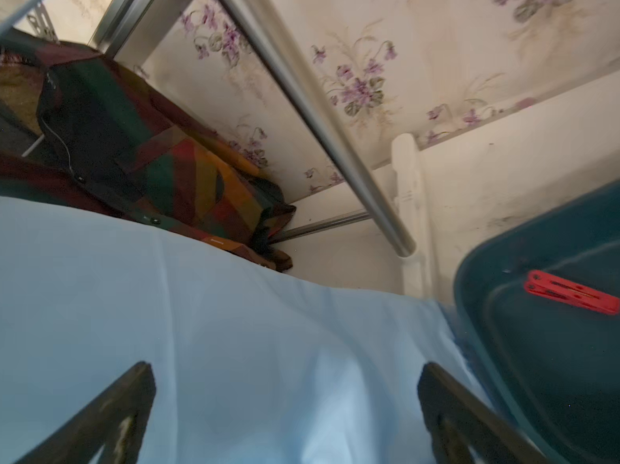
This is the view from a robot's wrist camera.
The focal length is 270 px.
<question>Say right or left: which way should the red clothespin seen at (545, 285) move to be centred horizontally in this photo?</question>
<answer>left</answer>
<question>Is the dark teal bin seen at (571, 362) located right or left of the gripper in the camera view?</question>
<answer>right</answer>
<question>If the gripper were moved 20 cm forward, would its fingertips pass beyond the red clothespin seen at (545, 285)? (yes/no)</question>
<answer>Yes.</answer>
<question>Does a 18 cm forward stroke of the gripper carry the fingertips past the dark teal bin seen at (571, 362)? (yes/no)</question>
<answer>Yes.</answer>
